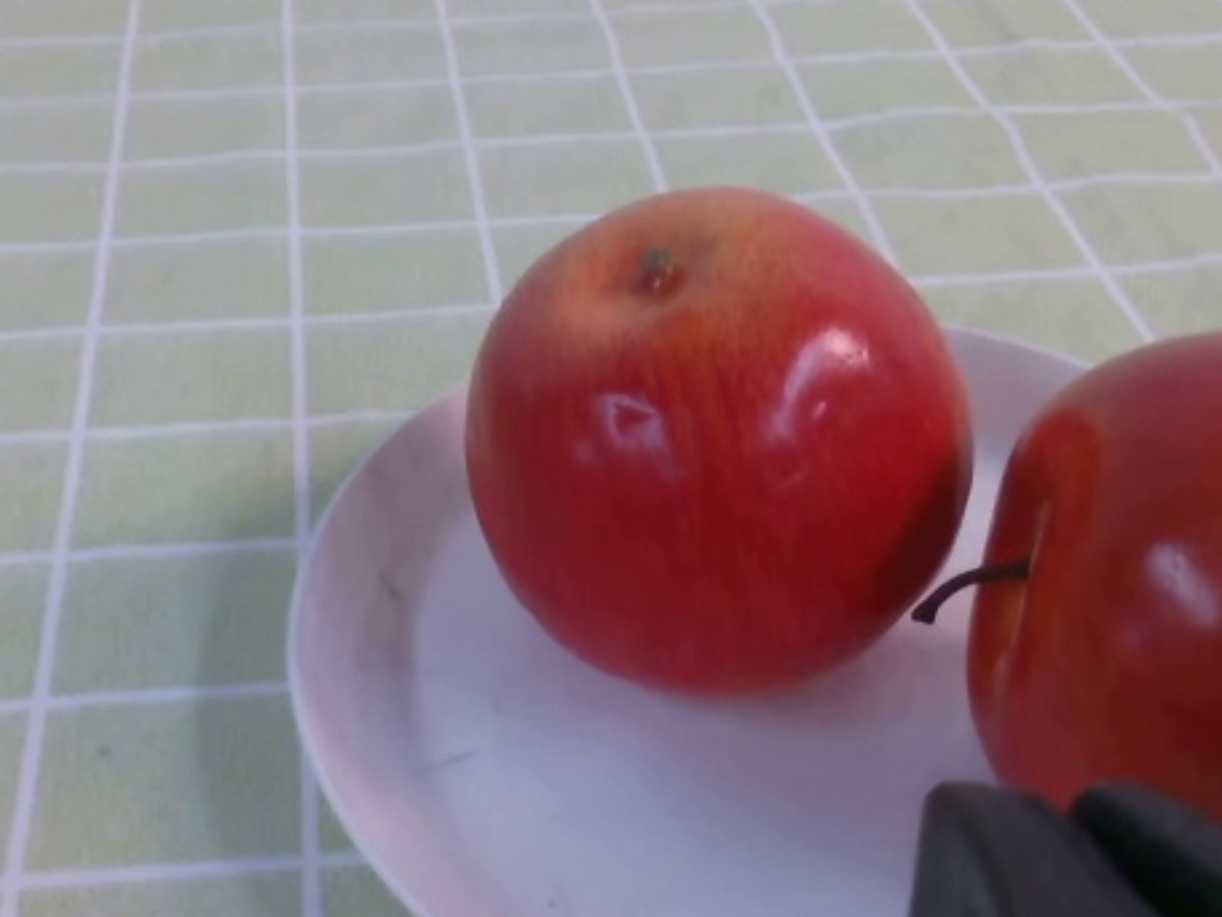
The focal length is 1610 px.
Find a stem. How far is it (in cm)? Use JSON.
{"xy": [928, 607], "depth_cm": 26.0}
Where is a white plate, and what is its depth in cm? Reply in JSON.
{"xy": [673, 875], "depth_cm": 25.5}
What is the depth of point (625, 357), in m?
0.233
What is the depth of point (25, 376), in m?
0.367
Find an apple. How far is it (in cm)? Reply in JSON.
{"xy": [719, 427], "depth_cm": 22.7}
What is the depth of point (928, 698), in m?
0.281
